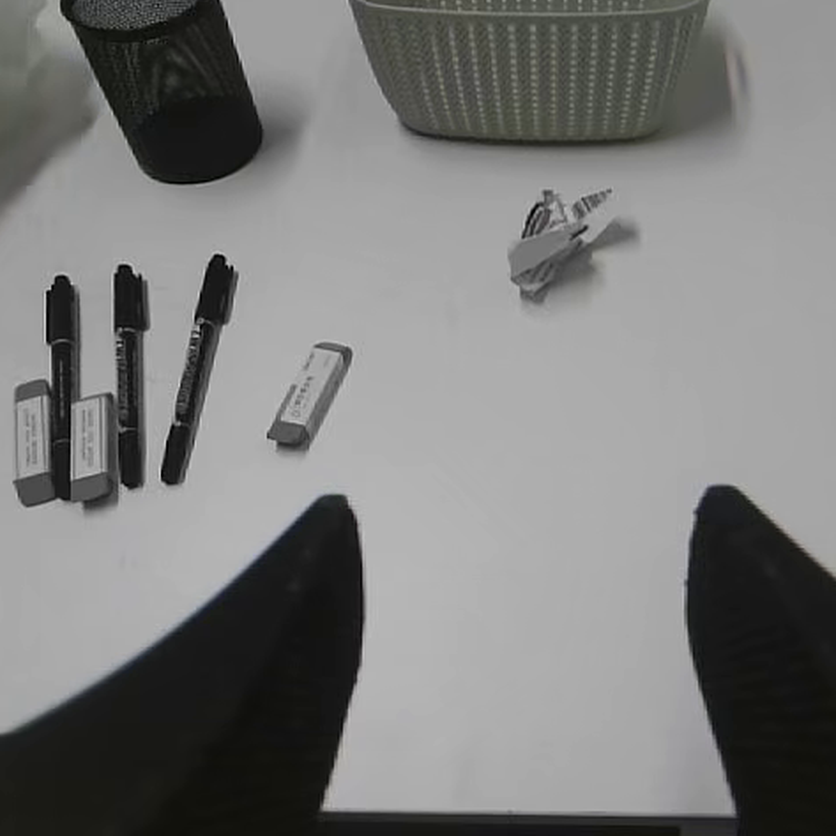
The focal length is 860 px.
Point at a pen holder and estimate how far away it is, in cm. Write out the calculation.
Position in the image: (167, 78)
Edge pixels: (104, 96), (237, 52)
Size in pixels = √((237 − 104)² + (96 − 52)²) = 140 px
Real size ≈ 7.4 cm
Depth = focal length × real size ÷ size in pixels = 860 × 7.4 ÷ 140 = 45.5 cm
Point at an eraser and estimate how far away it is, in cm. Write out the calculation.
Position in the image: (310, 391)
Edge pixels: (290, 385), (331, 405)
Size in pixels = √((331 − 290)² + (405 − 385)²) = 46 px
Real size ≈ 2.1 cm
Depth = focal length × real size ÷ size in pixels = 860 × 2.1 ÷ 46 = 39.3 cm
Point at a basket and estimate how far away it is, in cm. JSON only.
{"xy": [536, 60], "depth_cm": 46.7}
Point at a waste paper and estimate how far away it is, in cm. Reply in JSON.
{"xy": [557, 241], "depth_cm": 43.3}
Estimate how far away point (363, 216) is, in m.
0.49
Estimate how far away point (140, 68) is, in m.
0.45
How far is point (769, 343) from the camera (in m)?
0.42
